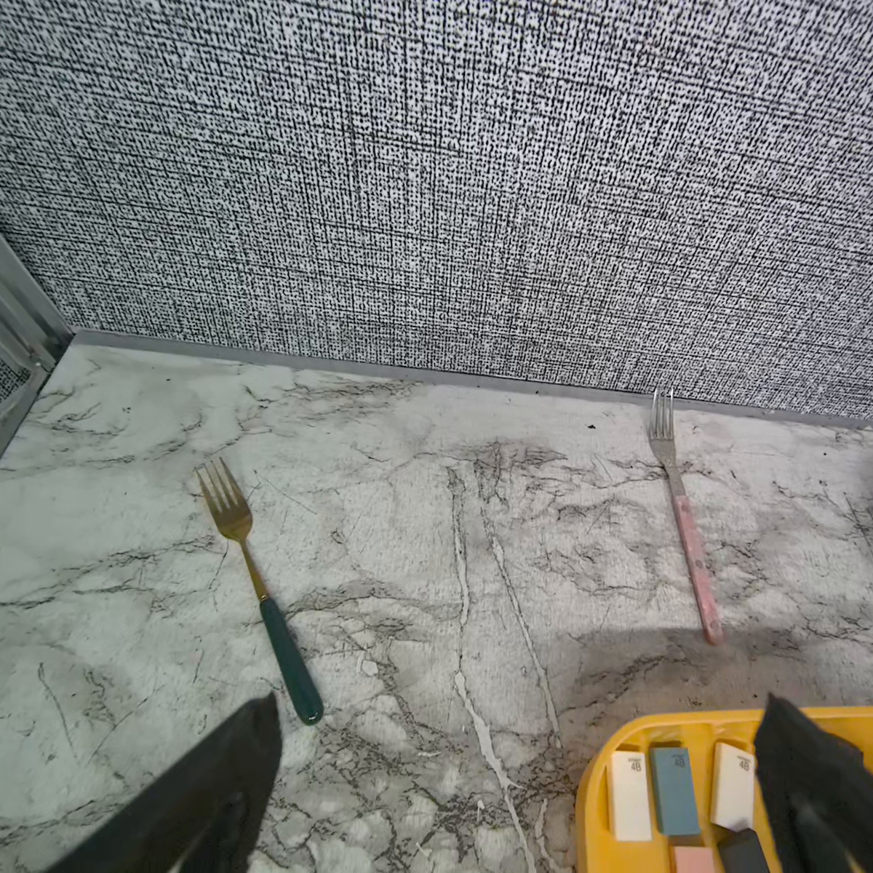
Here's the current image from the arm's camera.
If a flash went off at the camera, which object would its light reach last, the white eraser seen at 732,807 or the pink-handled fork seen at 659,428?
(A) the white eraser (B) the pink-handled fork
Answer: B
Which side of the blue eraser seen at 674,786 is its far side from the gripper, left or right, as the camera sees it?
(A) left (B) right
Answer: B
Moving the white eraser seen at 732,807 and the pink-handled fork seen at 659,428 only sideways so that one eclipses the other as seen from the camera, which does the eclipsing, the pink-handled fork seen at 659,428 or the white eraser seen at 732,807?
(A) the pink-handled fork (B) the white eraser
Answer: B
If a detector's box for the green-handled fork seen at 227,504 landed squarely on the white eraser seen at 732,807, is the box displaced to the left or right of where it belongs?
(A) right (B) left
Answer: A
If the image were flipped top to bottom before planning, on which side, right or left, would the white eraser seen at 732,807 appear?
(A) right (B) left
Answer: A
If a reach ended at the green-handled fork seen at 227,504 instead of the blue eraser seen at 674,786, which way must the arm go to fix it, right or left?
(A) right (B) left
Answer: A
